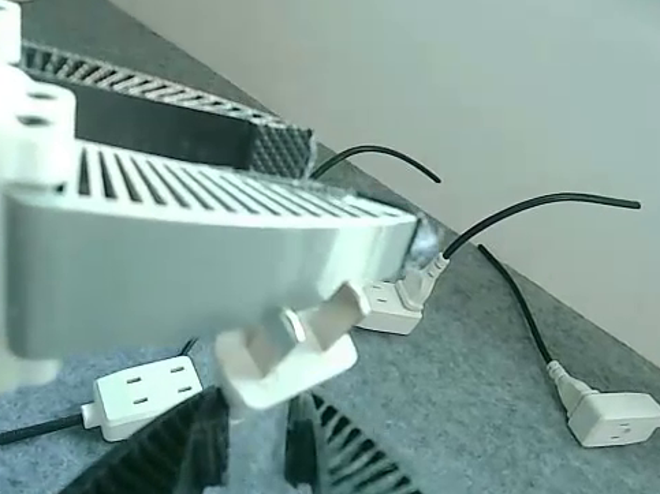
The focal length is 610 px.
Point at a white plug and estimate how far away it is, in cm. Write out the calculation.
Position in the image: (131, 396)
Edge pixels: (84, 422), (193, 368)
Apparent size = sqrt((193 - 84)**2 + (422 - 368)**2) = 122 px
Real size ~ 5.5 cm
Depth = focal length * real size / apparent size = 610 * 5.5 / 122 = 27.5 cm
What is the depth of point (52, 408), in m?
0.290
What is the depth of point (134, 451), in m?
0.103
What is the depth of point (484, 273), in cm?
46.4
